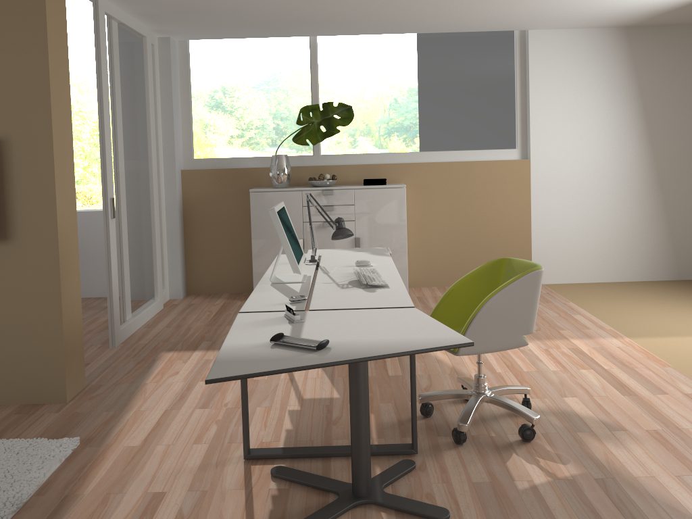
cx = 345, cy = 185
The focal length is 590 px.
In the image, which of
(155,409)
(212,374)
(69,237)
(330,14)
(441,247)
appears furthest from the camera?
(441,247)

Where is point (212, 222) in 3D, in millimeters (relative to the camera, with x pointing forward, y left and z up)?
(6175, 1386, -381)

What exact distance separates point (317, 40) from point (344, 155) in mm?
1228

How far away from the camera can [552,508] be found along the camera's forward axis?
2300mm

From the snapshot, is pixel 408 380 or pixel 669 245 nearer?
pixel 408 380

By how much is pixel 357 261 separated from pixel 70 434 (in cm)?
182

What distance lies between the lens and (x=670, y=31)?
6.10 m

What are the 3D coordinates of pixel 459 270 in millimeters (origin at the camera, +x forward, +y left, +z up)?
(6209, -1189, -884)

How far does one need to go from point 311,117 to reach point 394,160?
99 cm

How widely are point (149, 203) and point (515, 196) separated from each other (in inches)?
143

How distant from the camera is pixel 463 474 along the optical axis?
101 inches

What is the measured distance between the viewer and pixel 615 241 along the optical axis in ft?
20.3

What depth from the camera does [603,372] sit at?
3.69 metres

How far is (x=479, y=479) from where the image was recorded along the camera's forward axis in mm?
2520

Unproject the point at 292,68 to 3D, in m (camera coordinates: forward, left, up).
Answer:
(6.21, 0.55, 1.23)

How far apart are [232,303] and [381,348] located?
12.7ft

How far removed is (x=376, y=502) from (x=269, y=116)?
445cm

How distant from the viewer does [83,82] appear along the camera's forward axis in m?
12.4

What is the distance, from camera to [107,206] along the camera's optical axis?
4.43 metres

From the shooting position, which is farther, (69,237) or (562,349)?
(562,349)

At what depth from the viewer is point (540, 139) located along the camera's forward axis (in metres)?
6.14

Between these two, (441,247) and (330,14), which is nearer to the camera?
(330,14)

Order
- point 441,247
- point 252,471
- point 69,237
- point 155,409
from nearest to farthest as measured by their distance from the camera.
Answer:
point 252,471
point 155,409
point 69,237
point 441,247
